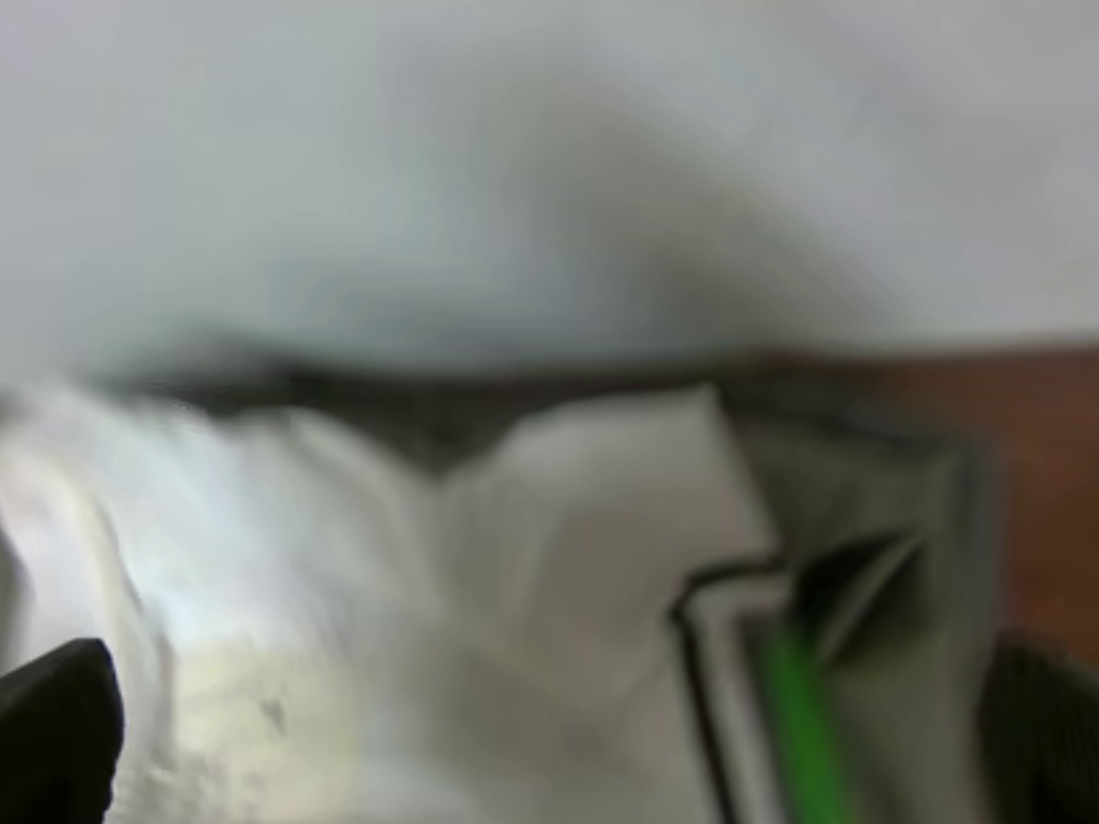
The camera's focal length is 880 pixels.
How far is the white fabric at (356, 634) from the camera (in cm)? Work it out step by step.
True size ~ 15.4 cm
Endpoints: (14, 634), (666, 634)
Size in pixels = 666 - 14 = 652 px
Distance = focal length * true size / size in pixels = 880 * 15.4 / 652 = 20.8 cm
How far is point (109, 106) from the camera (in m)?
0.238
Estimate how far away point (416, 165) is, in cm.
26.9
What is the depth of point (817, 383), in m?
0.374
